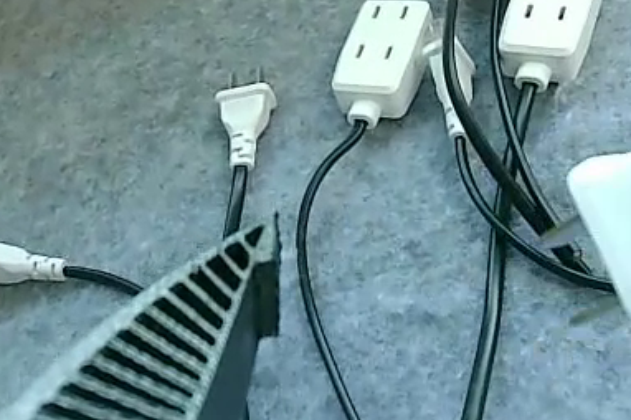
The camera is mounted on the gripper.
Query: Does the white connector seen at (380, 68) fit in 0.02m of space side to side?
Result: No.
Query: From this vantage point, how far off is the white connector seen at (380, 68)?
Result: Maybe 0.279m.
